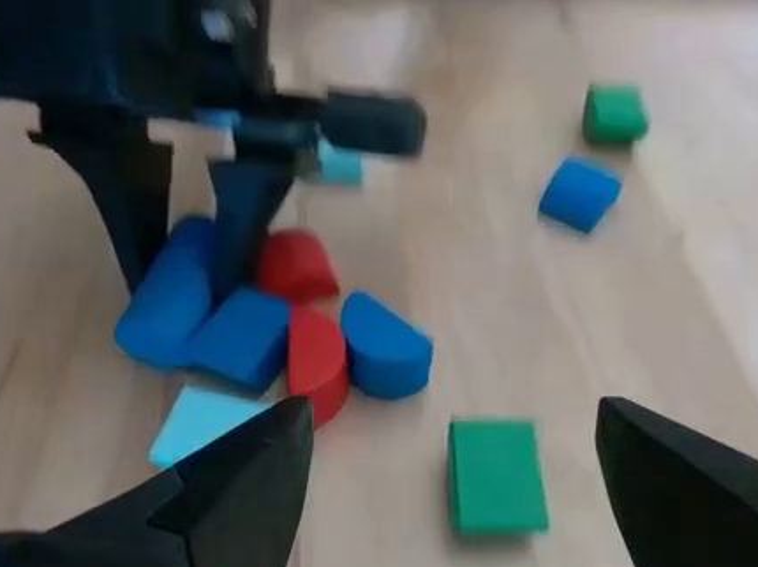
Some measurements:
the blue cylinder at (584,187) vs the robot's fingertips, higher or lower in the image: higher
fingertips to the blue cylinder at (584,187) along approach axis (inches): 7.5
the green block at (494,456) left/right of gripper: right
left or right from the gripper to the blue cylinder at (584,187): right
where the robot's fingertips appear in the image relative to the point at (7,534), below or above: above
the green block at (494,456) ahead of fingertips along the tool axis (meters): 0.068
